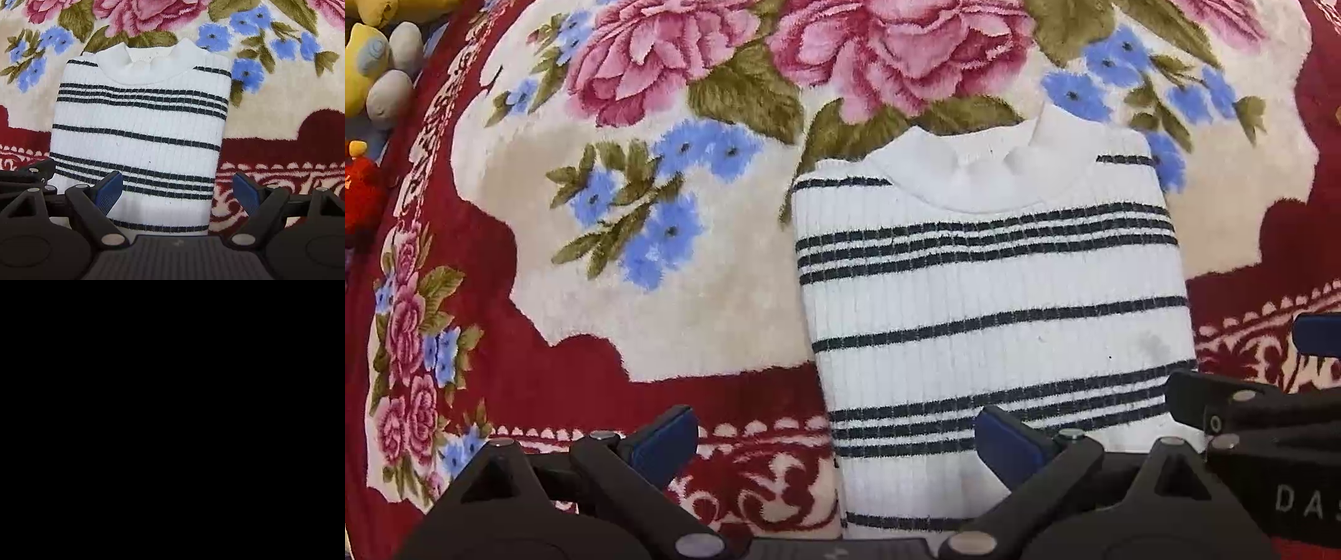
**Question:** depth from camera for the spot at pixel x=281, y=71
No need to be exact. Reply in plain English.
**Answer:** About 0.28 m.

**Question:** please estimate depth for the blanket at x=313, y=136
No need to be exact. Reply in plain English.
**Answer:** 0.26 m.

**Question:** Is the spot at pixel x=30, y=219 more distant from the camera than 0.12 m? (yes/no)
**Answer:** No.

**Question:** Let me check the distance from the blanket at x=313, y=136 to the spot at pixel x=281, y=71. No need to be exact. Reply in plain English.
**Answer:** I'd say 0.11 m.

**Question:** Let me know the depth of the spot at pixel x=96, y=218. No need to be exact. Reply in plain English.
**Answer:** It's about 0.07 m away.

